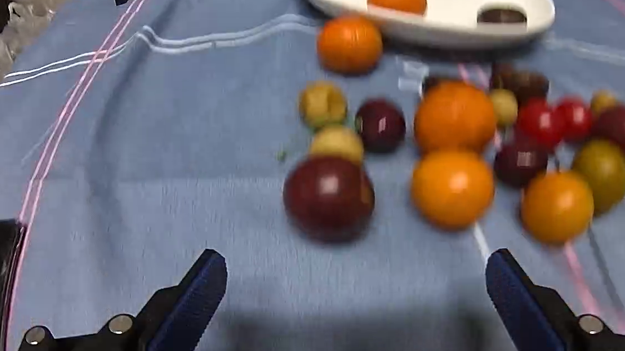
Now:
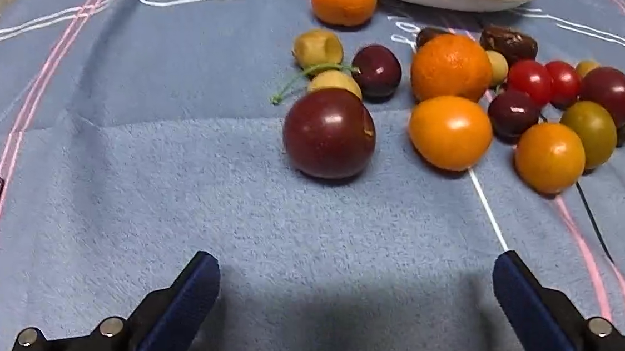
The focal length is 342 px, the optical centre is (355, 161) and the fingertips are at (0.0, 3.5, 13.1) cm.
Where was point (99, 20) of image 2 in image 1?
[112, 69]
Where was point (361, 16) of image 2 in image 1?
[366, 63]
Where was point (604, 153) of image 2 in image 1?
[616, 195]
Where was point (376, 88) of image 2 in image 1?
[380, 143]
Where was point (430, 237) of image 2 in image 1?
[428, 295]
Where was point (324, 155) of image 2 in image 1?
[324, 219]
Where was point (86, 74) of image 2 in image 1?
[101, 125]
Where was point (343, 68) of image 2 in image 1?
[347, 122]
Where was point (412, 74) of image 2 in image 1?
[416, 126]
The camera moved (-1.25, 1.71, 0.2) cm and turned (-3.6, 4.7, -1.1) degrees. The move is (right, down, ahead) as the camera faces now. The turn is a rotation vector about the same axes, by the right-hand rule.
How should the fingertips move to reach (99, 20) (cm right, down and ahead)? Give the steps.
Match in image 1: (112, 69)
Lens distortion: too large to triangulate
Depth: about 18.8 cm
Right of the camera: about -19.3 cm
Down from the camera: about -10.6 cm
From the fingertips = (right, down, depth) - fingertips = (-19.3, -10.6, 18.8) - (0.0, 3.5, 13.1) = (-19.3, -14.1, 5.7) cm
Between the fingers? no
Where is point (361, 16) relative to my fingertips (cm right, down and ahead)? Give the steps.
Match in image 1: (366, 63)
Lens distortion: too large to triangulate
Depth: about 20.6 cm
Right of the camera: about 0.4 cm
Down from the camera: about -9.4 cm
From the fingertips = (right, down, depth) - fingertips = (0.4, -9.4, 20.6) - (0.0, 3.5, 13.1) = (0.4, -12.9, 7.5) cm
Between the fingers? no
